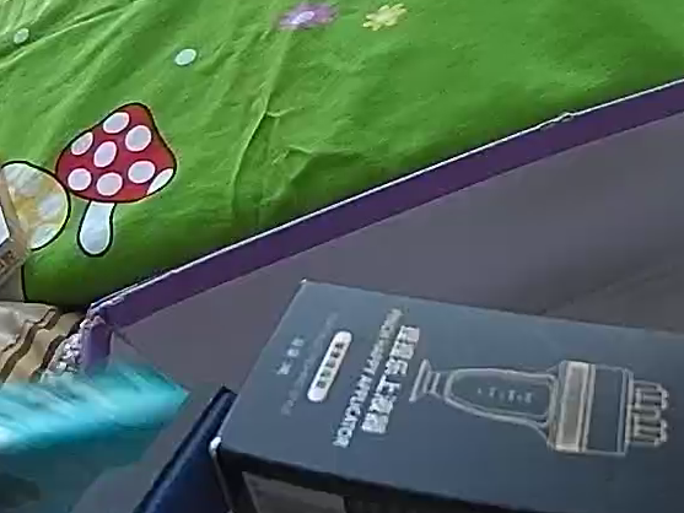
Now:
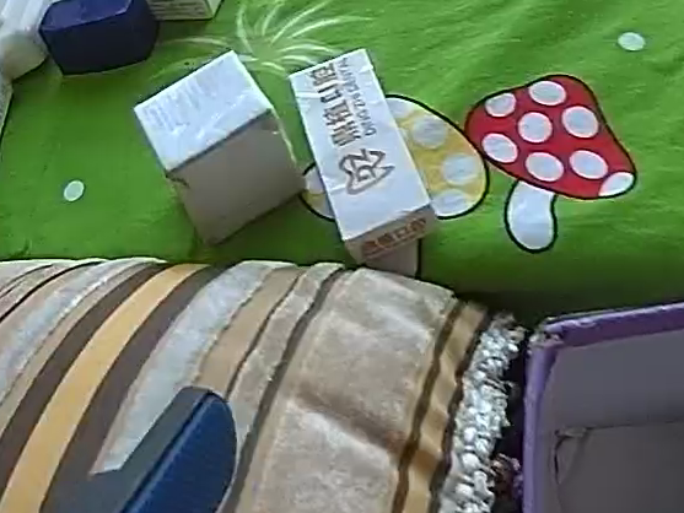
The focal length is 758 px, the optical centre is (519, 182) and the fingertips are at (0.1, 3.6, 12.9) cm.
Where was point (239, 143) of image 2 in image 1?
out of view
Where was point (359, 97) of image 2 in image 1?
out of view
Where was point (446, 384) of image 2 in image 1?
[22, 373]
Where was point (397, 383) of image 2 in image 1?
out of view
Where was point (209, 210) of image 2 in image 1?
out of view
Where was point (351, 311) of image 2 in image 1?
out of view
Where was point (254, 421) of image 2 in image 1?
out of view
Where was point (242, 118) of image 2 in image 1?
out of view
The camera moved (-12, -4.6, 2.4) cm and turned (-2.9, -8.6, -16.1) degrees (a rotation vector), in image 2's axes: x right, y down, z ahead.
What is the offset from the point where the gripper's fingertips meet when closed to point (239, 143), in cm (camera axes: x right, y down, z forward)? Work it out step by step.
In image 1: out of view, so can't triangulate
Estimated depth ≈ 22.2 cm
Right of the camera ≈ -8.6 cm
Down from the camera ≈ -1.2 cm
Offset = (right, down, depth) - fingertips = (-8.6, -1.2, 22.2) - (0.1, 3.6, 12.9) = (-8.7, -4.8, 9.3) cm
Between the fingers? no
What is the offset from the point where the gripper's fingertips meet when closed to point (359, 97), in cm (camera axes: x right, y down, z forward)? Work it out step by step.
In image 1: out of view, so can't triangulate
Estimated depth ≈ 25.9 cm
Right of the camera ≈ -5.6 cm
Down from the camera ≈ -3.0 cm
Offset = (right, down, depth) - fingertips = (-5.6, -3.0, 25.9) - (0.1, 3.6, 12.9) = (-5.7, -6.6, 13.0) cm
Between the fingers? no
